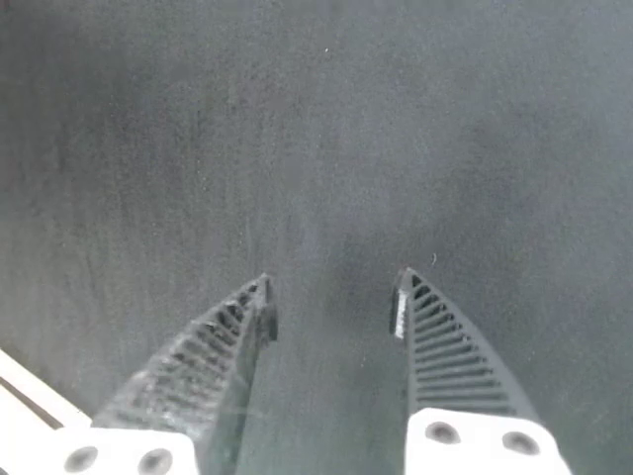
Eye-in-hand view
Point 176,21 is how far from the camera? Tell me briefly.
Close to 7.9 inches.

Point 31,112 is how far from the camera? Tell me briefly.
Close to 7.2 inches.

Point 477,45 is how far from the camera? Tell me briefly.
Close to 8.5 inches.

